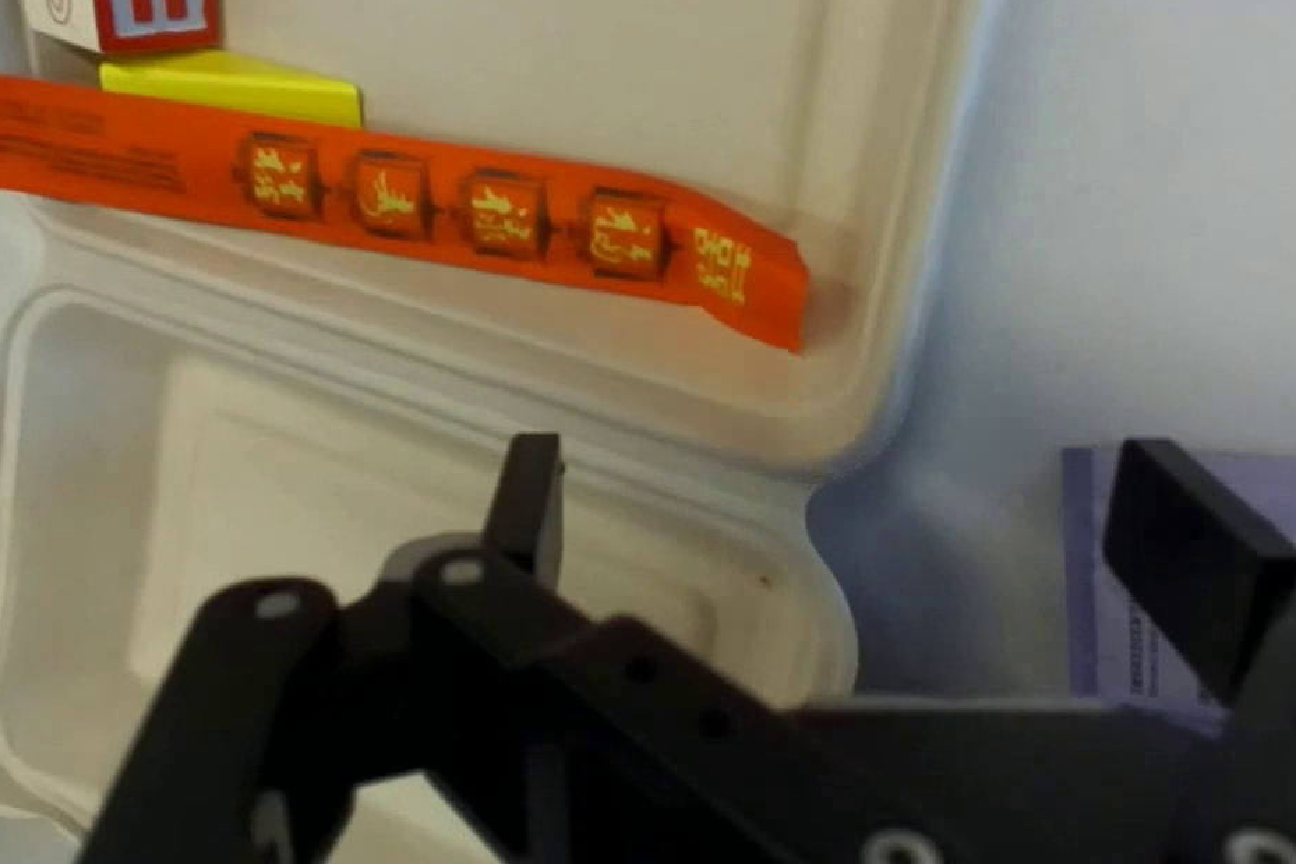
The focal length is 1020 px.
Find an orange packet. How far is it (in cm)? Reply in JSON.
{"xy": [529, 217], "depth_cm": 22.9}
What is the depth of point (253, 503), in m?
0.314
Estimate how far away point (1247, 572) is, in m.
0.125
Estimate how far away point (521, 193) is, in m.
0.228
